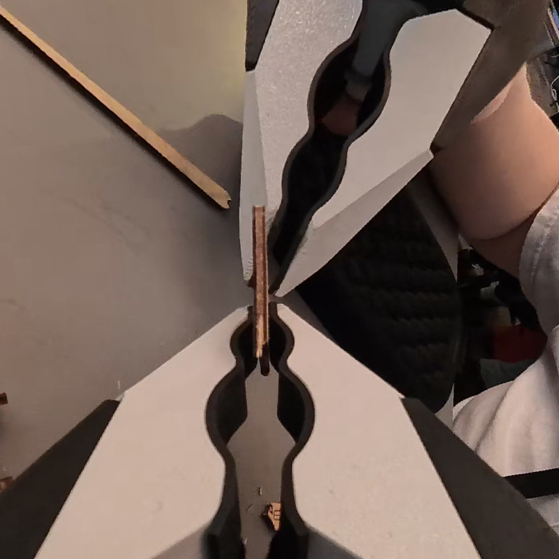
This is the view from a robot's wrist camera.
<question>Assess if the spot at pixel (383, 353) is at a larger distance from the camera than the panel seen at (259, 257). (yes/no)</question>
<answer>yes</answer>
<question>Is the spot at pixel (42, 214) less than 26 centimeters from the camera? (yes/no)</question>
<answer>yes</answer>
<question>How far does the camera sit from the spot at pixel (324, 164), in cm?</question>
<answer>25.6 centimeters</answer>
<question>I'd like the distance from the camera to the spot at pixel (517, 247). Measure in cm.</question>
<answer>40.8 centimeters</answer>
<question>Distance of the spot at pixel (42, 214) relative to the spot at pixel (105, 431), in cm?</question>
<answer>9.2 centimeters</answer>
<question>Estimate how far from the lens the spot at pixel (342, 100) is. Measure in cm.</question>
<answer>21.7 centimeters</answer>
